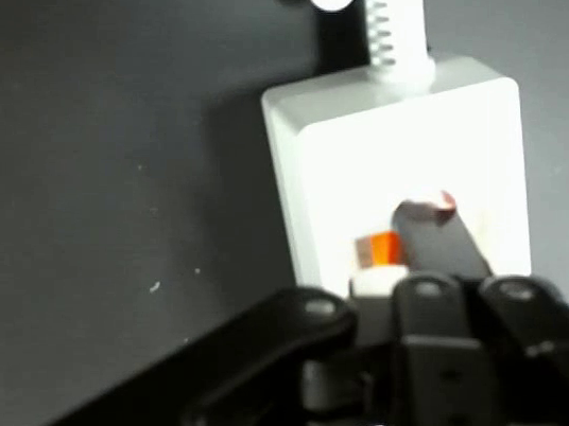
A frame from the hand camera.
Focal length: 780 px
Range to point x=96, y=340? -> Point x=96, y=340 sits 20.0 centimeters from the camera.
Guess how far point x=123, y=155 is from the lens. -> The distance between the lens and point x=123, y=155 is 18.4 centimeters.
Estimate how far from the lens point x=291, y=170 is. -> From the viewpoint of this photo, point x=291, y=170 is 17.4 centimeters away.
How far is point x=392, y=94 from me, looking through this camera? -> The distance between the lens and point x=392, y=94 is 16.8 centimeters.
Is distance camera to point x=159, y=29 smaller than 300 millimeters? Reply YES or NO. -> YES
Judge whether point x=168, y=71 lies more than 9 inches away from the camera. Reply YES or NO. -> NO
